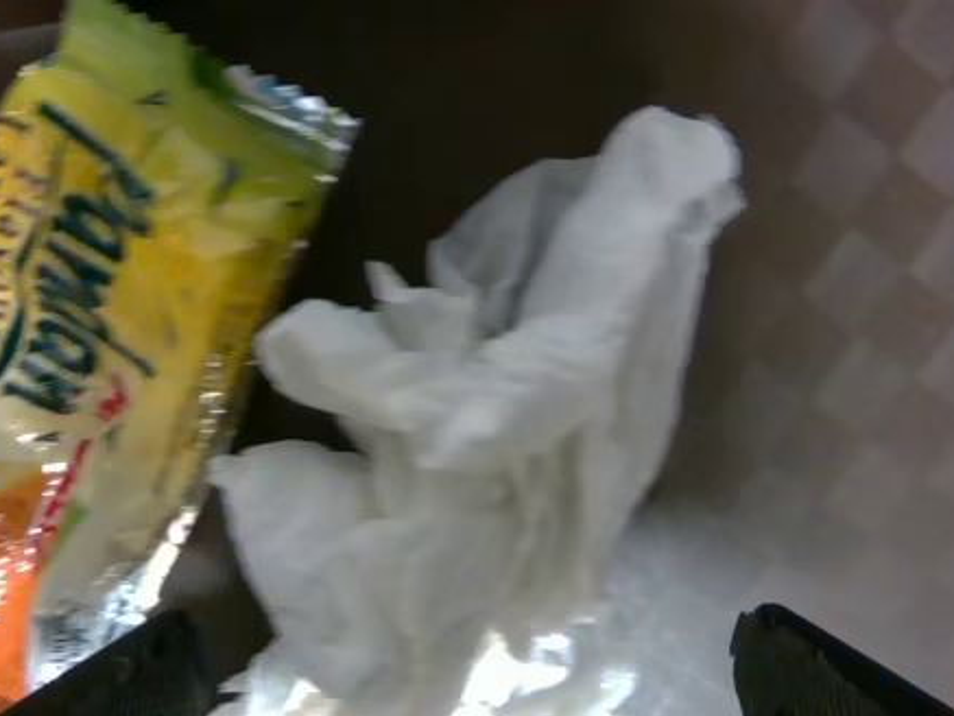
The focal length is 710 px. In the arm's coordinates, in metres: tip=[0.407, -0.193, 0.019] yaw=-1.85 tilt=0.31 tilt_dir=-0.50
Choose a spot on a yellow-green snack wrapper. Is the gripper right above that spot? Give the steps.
Yellow-green snack wrapper: pixel (40, 378)
Where the gripper would land: (450, 573)
Gap right in the picture ≈ -0.058 m
Gap up in the picture ≈ 0.034 m
Picture right, in the arm's axes = (cos(yaw), sin(yaw)) = (cos(-1.85), sin(-1.85)) = (-0.276, -0.961)
Picture up, in the arm's axes = (-sin(yaw), cos(yaw)) = (0.961, -0.276)
Move = gap right × picture right + gap up × picture up = -0.058 × (-0.276, -0.961) + 0.034 × (0.961, -0.276) = (0.049, 0.046) m
Target = tip + move = (0.407, -0.193) + (0.049, 0.046) = (0.456, -0.147) m
Distance to move = √(0.049² + 0.046²) = 0.067 m
Lined up (within 0.02 m)? 0.067 ≥ 0.02, so no
